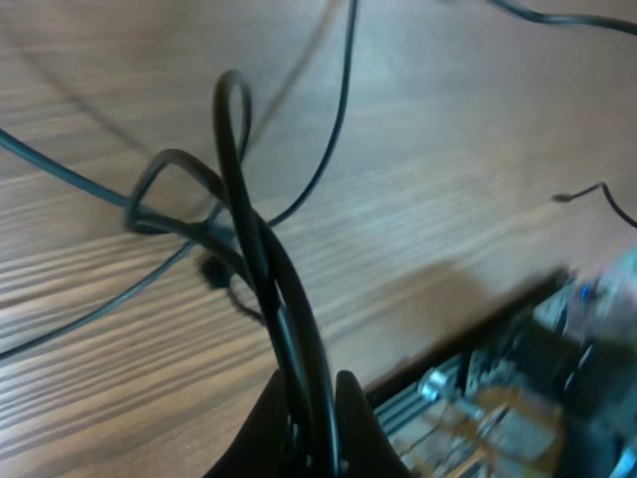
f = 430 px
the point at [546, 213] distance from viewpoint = 50 cm
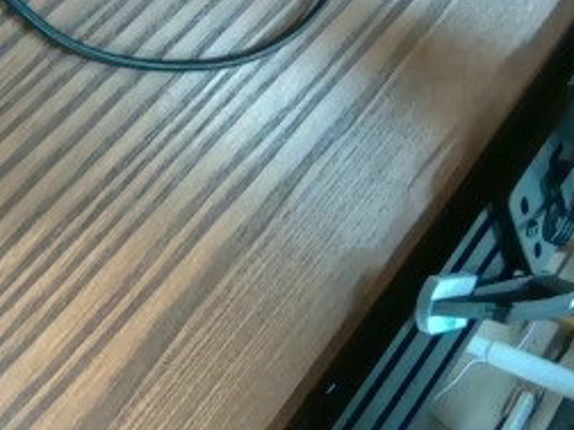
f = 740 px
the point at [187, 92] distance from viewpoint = 24 cm
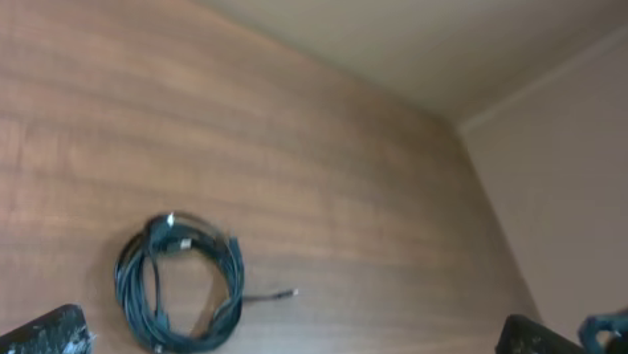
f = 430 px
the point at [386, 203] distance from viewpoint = 71 cm
